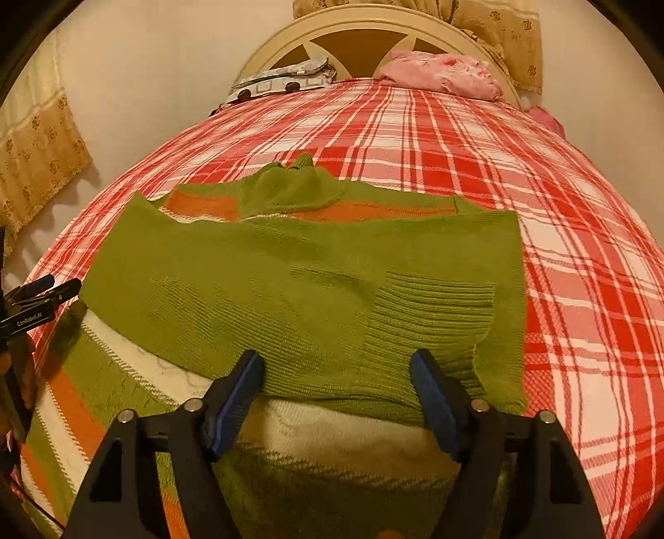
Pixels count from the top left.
- Need depth of the spot at pixel (443, 331) from the camera. Measure in centimetres. Round it. Tell me briefly.
- I'd say 11 cm.
- Estimate depth: the spot at pixel (305, 84). Measure in centimetres. Round it. Tell me briefly.
- The depth is 98 cm.
- Point to the green knit sweater.
- (291, 282)
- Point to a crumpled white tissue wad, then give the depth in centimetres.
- I can't find the crumpled white tissue wad in this picture.
